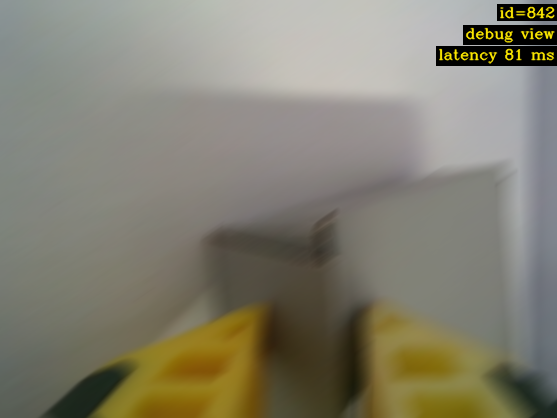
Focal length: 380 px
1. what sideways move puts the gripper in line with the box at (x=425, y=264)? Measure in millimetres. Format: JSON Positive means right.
{"right_mm": 35}
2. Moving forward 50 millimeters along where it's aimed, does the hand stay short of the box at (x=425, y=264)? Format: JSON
{"answer": false}
